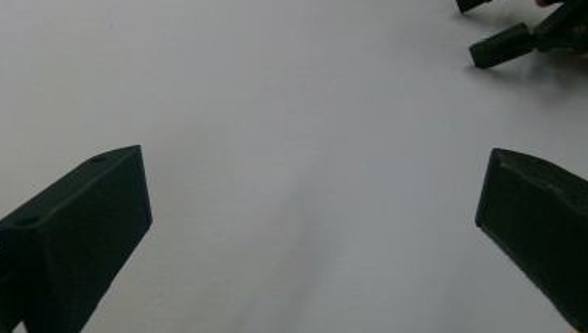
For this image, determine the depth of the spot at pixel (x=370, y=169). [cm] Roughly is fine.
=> Roughly 22 centimeters.
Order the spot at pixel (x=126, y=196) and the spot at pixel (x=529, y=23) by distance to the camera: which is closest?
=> The spot at pixel (x=126, y=196).
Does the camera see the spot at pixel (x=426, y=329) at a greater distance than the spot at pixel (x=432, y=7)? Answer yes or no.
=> No.
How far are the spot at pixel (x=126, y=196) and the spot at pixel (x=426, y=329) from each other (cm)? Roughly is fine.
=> Roughly 16 centimeters.
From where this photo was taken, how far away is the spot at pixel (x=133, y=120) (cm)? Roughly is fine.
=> Roughly 23 centimeters.
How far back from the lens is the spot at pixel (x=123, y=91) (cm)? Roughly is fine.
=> Roughly 25 centimeters.
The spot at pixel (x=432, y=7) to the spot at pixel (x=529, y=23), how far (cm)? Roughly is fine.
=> Roughly 10 centimeters.
